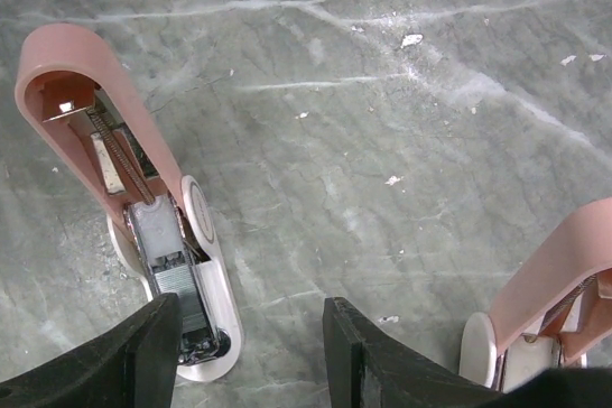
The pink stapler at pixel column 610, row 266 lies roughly 9.2 centimeters from the fingertips.
